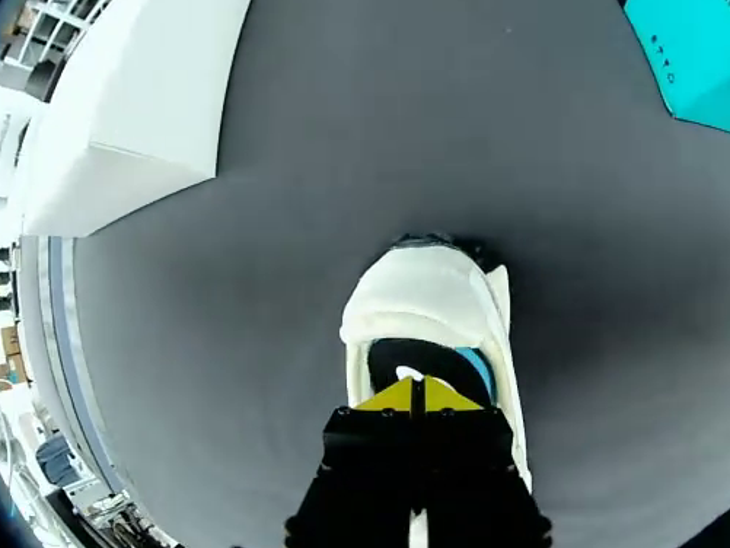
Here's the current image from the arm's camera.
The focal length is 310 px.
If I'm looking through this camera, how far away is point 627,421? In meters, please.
0.155 meters

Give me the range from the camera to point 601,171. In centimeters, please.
15.7 centimeters

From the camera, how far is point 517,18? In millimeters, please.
163 millimeters

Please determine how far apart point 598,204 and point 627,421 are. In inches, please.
7.0 inches

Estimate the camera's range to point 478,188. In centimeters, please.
18.5 centimeters

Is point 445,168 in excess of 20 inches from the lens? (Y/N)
N

